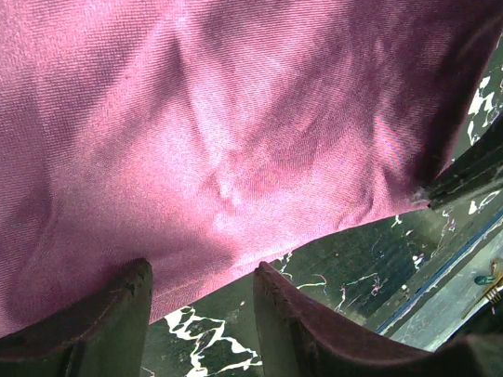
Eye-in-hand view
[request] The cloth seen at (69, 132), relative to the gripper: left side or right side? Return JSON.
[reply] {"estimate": "left"}
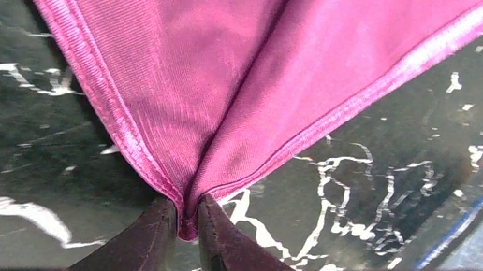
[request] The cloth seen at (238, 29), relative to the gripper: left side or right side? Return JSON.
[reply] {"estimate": "right"}
